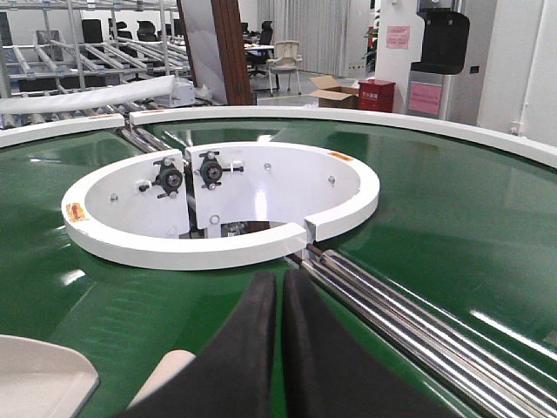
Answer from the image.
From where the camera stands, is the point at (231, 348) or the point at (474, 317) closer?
point at (231, 348)

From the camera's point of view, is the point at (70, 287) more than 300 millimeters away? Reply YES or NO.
YES

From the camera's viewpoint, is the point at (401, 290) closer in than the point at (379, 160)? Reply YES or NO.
YES

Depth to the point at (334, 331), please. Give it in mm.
87

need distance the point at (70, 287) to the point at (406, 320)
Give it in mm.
460

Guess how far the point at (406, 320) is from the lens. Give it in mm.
548

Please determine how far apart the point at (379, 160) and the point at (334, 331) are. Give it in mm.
1115

